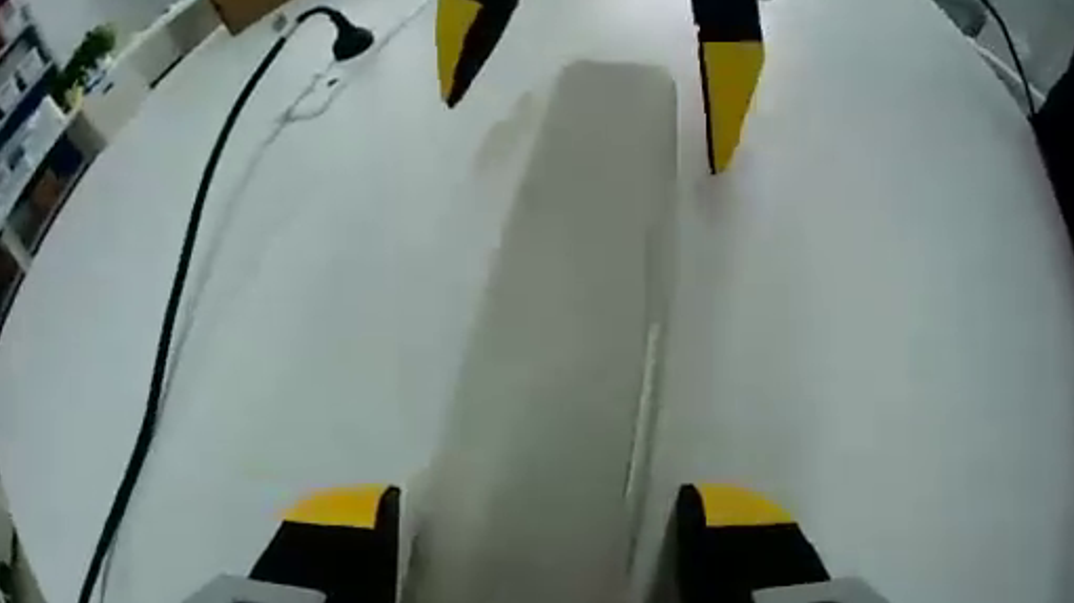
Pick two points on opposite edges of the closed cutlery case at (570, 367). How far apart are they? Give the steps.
True size: about 6.7 cm
Edge pixels: (462, 355), (656, 378)
Size in pixels = sqrt((656 - 462)^2 + (378 - 355)^2) = 195 px
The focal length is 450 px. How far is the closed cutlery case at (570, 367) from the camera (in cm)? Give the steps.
Distance = focal length * true size / size in pixels = 450 * 6.7 / 195 = 15.5 cm
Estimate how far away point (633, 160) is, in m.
0.192
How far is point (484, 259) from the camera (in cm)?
17.4
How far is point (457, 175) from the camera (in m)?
0.202
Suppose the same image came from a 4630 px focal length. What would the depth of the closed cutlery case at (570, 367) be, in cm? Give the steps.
Distance = focal length * true size / size in pixels = 4630 * 6.7 / 195 = 159.1 cm
